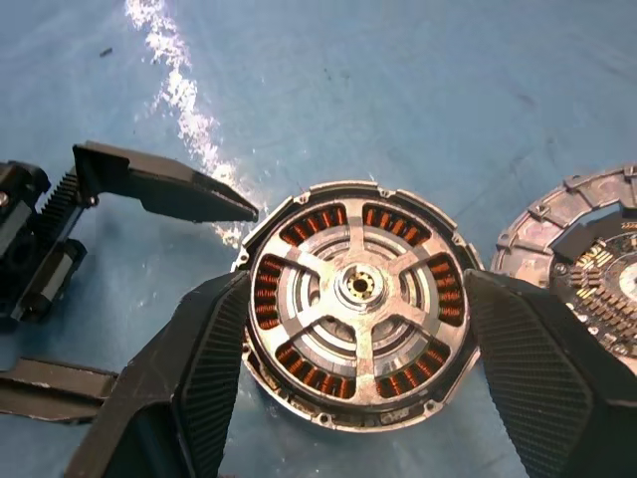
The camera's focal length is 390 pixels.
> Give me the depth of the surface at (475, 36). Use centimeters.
I'd say 26.7 centimeters.
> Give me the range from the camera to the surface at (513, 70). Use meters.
Around 0.253 meters.
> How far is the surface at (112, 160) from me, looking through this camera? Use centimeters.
Roughly 16.5 centimeters from the viewpoint.
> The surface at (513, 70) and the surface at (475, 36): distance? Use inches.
Roughly 1.5 inches in a straight line.
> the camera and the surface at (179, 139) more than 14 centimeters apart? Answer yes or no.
Yes.
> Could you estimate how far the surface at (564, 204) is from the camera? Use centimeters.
Roughly 15.0 centimeters.
